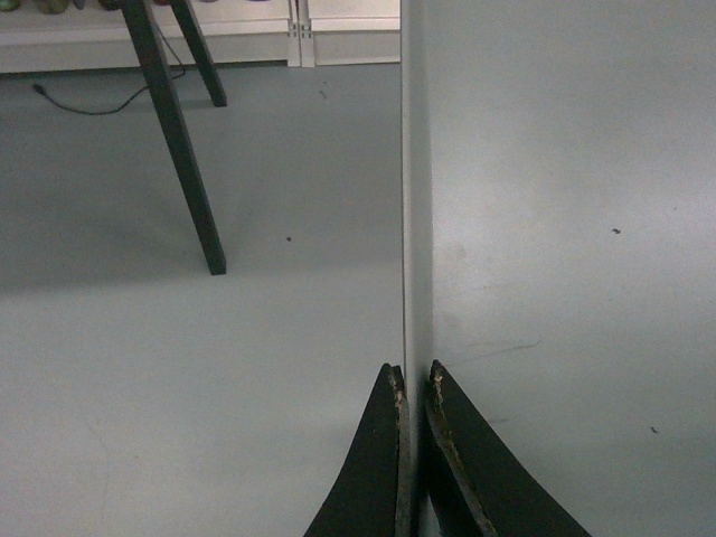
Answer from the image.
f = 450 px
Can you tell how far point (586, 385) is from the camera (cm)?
~10.9 centimeters
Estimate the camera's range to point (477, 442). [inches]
~2.9 inches
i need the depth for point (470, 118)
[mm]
~125 millimeters
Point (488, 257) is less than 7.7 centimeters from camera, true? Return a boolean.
false
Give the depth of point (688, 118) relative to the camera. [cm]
~13.0 centimeters
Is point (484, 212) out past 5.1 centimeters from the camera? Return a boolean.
true
